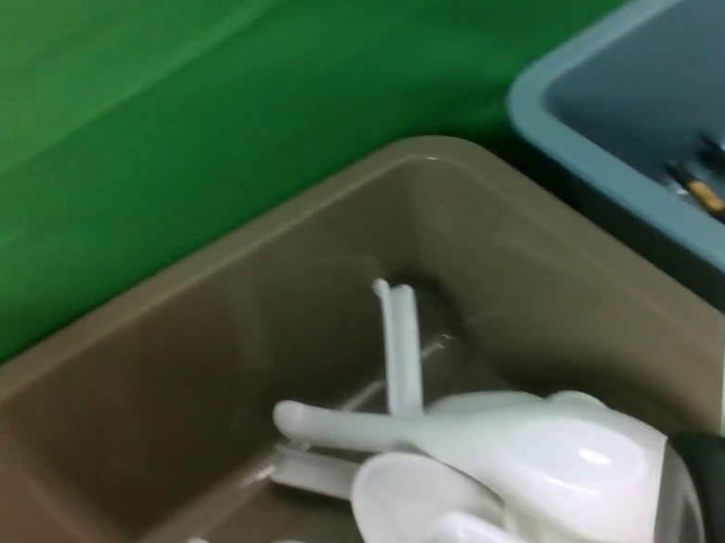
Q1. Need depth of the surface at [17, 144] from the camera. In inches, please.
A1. I'd say 10.1in.

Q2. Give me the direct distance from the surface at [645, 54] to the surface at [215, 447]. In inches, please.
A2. Around 10.0in, point to point.

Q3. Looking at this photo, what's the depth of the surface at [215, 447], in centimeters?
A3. Maybe 33.6cm.

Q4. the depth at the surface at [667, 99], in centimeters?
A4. Estimated at 39.9cm.

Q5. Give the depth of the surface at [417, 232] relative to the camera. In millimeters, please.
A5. Close to 338mm.

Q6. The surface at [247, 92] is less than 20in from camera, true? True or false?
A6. true

